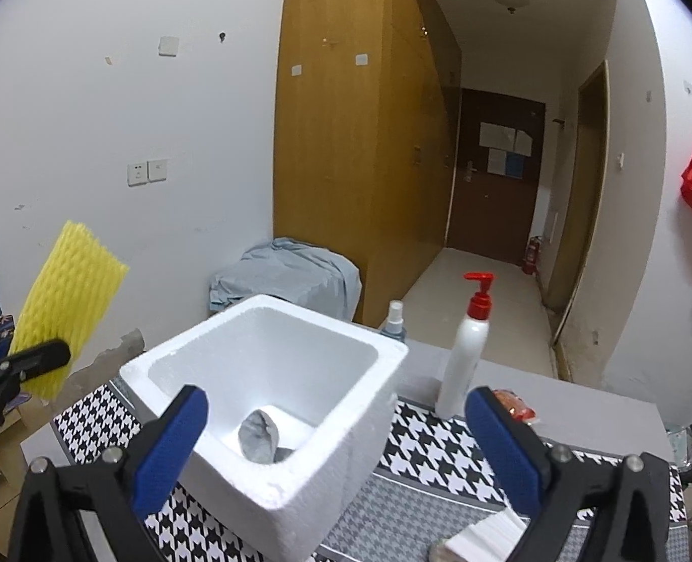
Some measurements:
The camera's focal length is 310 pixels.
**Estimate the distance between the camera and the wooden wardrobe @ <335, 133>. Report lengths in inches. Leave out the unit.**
53.7

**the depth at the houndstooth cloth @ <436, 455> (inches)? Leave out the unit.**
12.6

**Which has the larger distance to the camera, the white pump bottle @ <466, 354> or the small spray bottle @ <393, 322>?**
small spray bottle

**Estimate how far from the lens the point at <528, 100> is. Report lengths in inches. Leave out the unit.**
105.9

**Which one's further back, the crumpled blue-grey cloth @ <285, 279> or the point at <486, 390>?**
crumpled blue-grey cloth @ <285, 279>

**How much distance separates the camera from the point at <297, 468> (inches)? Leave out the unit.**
5.5

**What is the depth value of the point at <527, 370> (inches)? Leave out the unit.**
64.1

